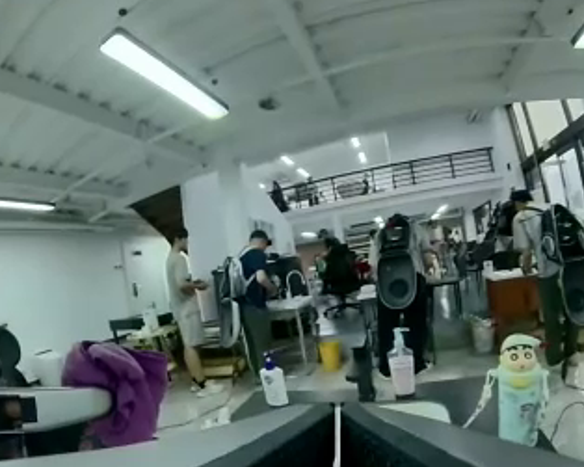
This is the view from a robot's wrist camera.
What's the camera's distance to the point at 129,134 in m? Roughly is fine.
2.7
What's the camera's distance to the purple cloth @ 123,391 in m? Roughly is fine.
0.2
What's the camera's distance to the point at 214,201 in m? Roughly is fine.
3.9
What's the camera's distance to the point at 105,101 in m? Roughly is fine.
2.3
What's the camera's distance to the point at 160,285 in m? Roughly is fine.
4.9
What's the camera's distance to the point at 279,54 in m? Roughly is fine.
2.2
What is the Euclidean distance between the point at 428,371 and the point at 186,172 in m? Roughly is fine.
3.9
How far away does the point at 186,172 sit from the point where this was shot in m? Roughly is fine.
4.0
